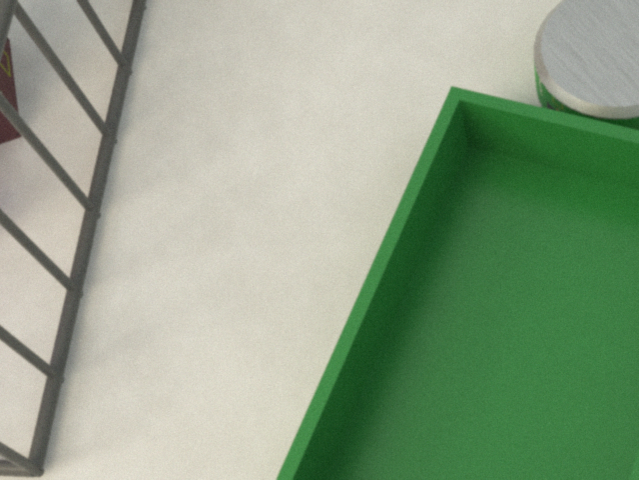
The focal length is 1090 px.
The estimated depth of the can at (621, 62) from the camera is fifty-four centimetres.
The depth of the surface at (374, 375) is fifty-two centimetres.
Between the surface at (593, 474) and the surface at (83, 358), the lens is nearest to the surface at (593, 474).
Of the two, the surface at (71, 35) and the surface at (373, 267), the farther is the surface at (71, 35).
Taking depth into account, the surface at (86, 270) and the can at (621, 62) are thirty centimetres apart.
From the viewpoint of this photo, the surface at (86, 270) is fifty-nine centimetres away.
